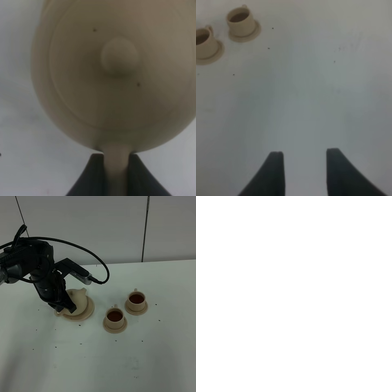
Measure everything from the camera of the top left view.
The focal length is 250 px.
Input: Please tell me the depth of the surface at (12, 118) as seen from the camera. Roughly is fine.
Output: 18cm.
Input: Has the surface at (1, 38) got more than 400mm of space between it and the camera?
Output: No.
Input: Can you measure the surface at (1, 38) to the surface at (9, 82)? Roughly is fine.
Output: 3cm.
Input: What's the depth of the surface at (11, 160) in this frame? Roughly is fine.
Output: 19cm.
